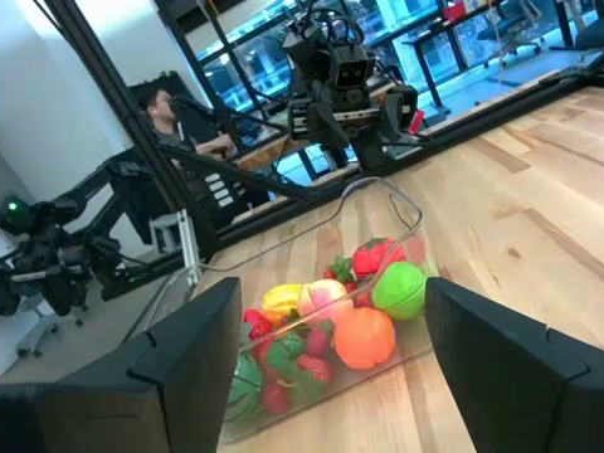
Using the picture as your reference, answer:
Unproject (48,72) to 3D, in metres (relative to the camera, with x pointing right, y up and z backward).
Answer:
(-2.241, 1.363, -3.596)

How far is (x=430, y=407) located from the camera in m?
0.284

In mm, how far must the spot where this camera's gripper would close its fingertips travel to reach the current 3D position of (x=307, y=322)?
200

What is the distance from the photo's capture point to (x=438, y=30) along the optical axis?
331.3cm

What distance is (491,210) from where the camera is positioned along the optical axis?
18.54 inches

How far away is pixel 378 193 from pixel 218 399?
62.7 cm

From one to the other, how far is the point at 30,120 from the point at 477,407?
455.3 centimetres

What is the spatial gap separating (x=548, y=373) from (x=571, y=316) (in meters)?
0.283

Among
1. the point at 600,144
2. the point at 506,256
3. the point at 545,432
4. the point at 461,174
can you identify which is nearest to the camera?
the point at 545,432

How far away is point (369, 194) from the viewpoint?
70.0cm

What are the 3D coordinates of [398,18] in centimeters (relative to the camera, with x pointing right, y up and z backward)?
(78.5, 169.8, -330.9)

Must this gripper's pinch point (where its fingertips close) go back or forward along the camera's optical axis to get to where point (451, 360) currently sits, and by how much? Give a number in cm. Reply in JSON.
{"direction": "back", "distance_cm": 1.7}

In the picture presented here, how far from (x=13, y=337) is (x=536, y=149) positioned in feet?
15.107

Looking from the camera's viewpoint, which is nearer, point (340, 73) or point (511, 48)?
point (340, 73)

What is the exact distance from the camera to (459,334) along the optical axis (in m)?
0.088

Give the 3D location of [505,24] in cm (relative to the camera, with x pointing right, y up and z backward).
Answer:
(170.9, 169.8, -339.4)

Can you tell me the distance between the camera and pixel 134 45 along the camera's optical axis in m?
3.755

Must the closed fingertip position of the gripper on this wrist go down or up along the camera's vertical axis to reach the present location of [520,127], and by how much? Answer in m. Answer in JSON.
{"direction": "up", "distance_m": 0.176}

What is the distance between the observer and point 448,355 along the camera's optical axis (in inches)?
3.67

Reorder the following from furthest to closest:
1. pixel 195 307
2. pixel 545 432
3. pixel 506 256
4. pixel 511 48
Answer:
pixel 511 48 → pixel 506 256 → pixel 195 307 → pixel 545 432

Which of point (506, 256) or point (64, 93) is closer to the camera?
point (506, 256)

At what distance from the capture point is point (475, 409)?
8.4 centimetres

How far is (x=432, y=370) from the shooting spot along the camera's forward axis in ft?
1.018

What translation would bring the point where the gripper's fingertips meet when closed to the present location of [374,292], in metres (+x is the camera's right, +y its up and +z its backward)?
(0.042, -0.031, -0.194)

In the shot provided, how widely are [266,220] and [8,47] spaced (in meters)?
3.992

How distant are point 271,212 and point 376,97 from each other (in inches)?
13.37

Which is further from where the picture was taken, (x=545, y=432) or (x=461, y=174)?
(x=461, y=174)
